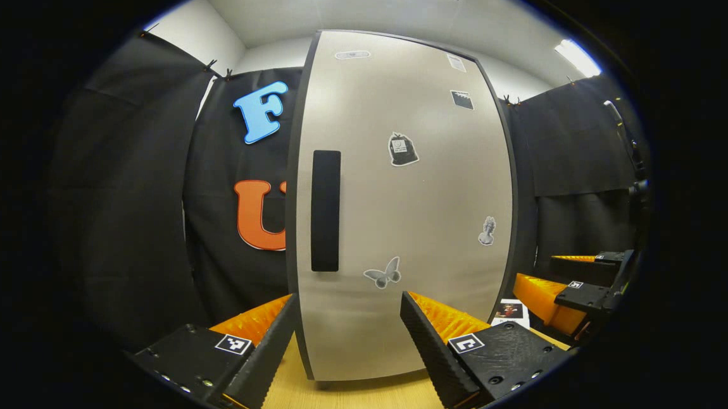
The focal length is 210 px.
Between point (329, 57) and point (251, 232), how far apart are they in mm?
666

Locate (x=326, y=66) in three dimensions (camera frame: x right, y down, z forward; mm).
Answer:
(-56, -252, 250)

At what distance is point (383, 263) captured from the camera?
0.250 meters

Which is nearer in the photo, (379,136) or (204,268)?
(379,136)

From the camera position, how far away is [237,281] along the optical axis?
2.055 feet

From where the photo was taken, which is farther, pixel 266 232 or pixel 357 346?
pixel 266 232

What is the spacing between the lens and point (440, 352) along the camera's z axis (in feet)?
0.214

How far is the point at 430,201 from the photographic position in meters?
0.261

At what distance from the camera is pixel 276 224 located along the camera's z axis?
26.26 inches

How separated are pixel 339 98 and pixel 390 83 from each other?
3.48 inches

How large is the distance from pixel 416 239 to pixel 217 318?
38.15 inches

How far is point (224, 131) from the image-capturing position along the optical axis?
646 millimetres

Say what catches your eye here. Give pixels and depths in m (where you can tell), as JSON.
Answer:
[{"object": "small picture card", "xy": [511, 311]}, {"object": "wooden tabletop", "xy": [356, 401]}, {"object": "tall beige cabinet door", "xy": [404, 199], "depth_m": 0.256}]

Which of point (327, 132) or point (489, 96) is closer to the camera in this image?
point (327, 132)

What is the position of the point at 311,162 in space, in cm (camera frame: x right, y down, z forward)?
(-6.5, -6.0, 24.1)

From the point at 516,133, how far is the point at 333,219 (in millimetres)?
1220

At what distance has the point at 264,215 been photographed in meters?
0.663

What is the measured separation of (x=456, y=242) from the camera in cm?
26.5
